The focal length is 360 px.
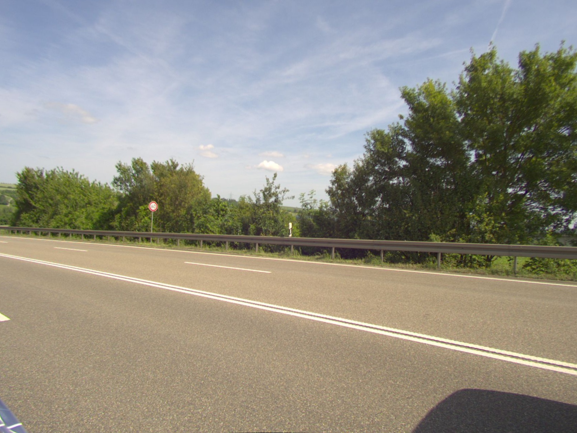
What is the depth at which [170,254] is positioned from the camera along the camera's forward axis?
16.7m

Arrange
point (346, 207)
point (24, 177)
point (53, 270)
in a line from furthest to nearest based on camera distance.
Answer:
point (24, 177)
point (346, 207)
point (53, 270)

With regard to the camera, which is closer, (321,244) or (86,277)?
(86,277)

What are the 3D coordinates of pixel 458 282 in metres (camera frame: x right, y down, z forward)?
(4.13, 1.56, 8.96)

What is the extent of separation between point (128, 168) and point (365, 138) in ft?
67.9

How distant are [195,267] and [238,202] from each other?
13.3 m

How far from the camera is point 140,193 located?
1085 inches

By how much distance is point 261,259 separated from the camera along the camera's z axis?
14.6 metres

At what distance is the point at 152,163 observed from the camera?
2941 cm

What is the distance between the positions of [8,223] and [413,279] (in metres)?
45.7

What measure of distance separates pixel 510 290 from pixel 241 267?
7371 mm

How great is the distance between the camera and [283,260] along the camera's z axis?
14130mm

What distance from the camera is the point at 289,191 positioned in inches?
770

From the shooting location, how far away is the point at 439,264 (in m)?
11.4

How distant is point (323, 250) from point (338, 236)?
967 mm

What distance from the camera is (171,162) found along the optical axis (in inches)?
1141

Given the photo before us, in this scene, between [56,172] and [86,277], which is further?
[56,172]

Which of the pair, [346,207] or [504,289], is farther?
[346,207]

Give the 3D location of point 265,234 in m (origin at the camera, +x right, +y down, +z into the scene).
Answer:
(-1.25, 0.94, 19.18)

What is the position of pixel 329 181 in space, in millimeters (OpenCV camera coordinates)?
(1981, -1644, 17514)

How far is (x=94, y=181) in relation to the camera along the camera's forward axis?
127ft

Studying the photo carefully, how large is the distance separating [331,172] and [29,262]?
517 inches

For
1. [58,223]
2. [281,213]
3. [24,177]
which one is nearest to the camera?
[281,213]
